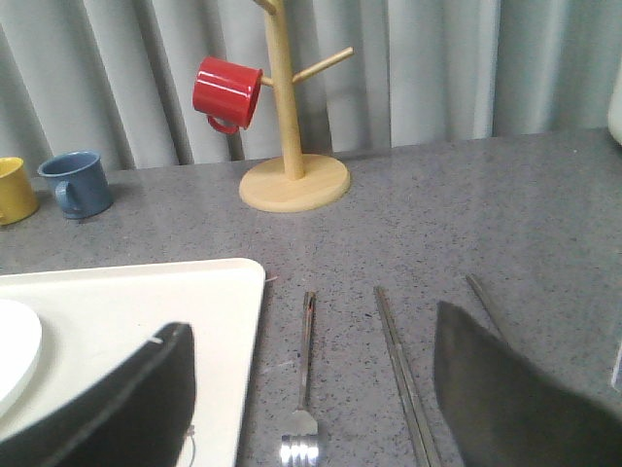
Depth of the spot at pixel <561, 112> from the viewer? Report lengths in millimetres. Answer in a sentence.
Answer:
The spot at pixel <561, 112> has a depth from the camera of 704 millimetres.
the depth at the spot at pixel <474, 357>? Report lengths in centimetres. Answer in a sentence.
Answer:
From the lens, the spot at pixel <474, 357> is about 9.3 centimetres away.
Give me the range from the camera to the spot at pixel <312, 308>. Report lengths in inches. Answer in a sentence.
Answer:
In camera coordinates, the spot at pixel <312, 308> has a depth of 16.9 inches.
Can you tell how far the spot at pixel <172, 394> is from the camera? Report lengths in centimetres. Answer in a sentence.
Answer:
Along the camera's viewing axis, the spot at pixel <172, 394> is 9.9 centimetres out.
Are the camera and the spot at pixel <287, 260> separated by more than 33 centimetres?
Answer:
Yes.
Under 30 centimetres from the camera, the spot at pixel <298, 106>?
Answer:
No.
